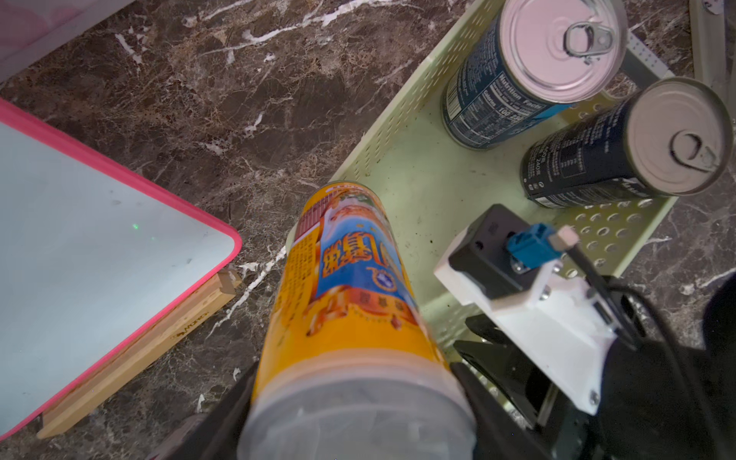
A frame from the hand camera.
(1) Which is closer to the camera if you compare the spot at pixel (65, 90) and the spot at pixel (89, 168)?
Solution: the spot at pixel (89, 168)
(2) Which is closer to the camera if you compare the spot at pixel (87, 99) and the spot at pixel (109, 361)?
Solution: the spot at pixel (109, 361)
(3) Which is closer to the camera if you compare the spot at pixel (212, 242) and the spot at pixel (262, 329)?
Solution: the spot at pixel (212, 242)
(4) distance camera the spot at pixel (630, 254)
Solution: 19.2 centimeters
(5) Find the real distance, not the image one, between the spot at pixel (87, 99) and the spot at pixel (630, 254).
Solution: 52.2 centimeters
